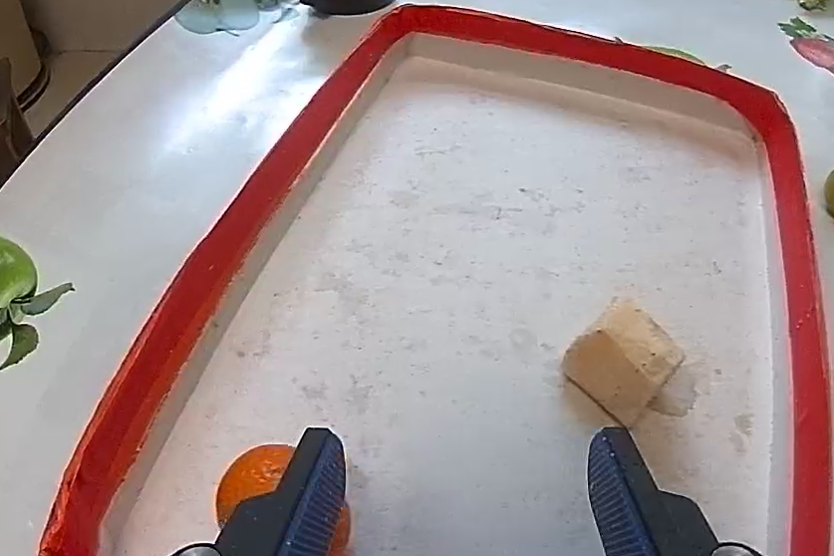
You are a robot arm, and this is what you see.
Would a 6 cm slot accommodate the tan chunk at x=625, y=356 widthwise? True or false? true
how far away is the orange at x=254, y=473 from the camera in this shot ~14.1 cm
I want the one farther from the camera, the tan chunk at x=625, y=356 or the red-rimmed white tray at x=481, y=176. the red-rimmed white tray
